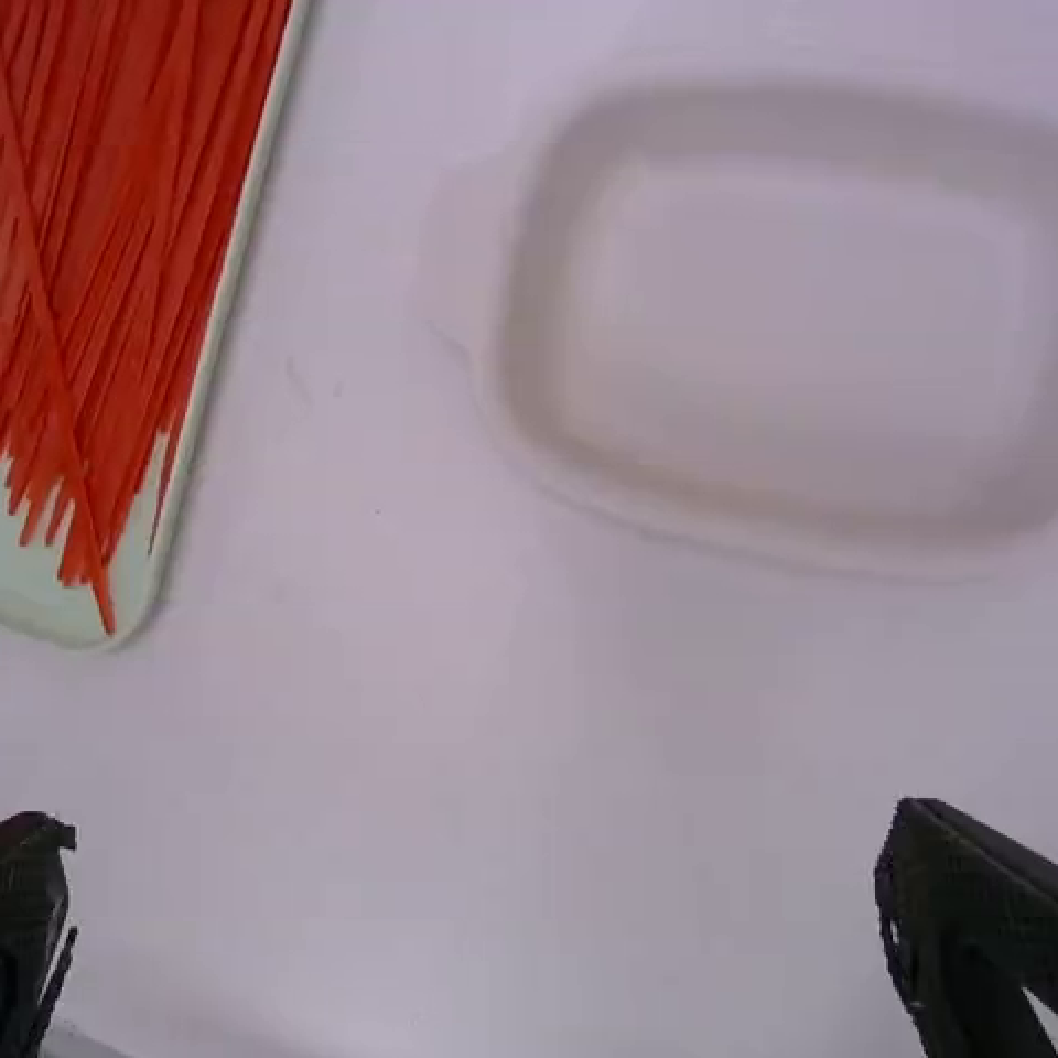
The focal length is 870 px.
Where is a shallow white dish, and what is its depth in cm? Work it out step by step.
Position in the image: (818, 325)
Edges: (759, 555), (822, 83)
Span in pixels = sqrt((822 - 759)^2 + (555 - 83)^2) = 476 px
Physical span: about 14.6 cm
Depth = focal length * physical span / span in pixels = 870 * 14.6 / 476 = 26.7 cm
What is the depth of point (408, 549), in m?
0.32
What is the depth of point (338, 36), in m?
0.33
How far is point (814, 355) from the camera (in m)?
0.29
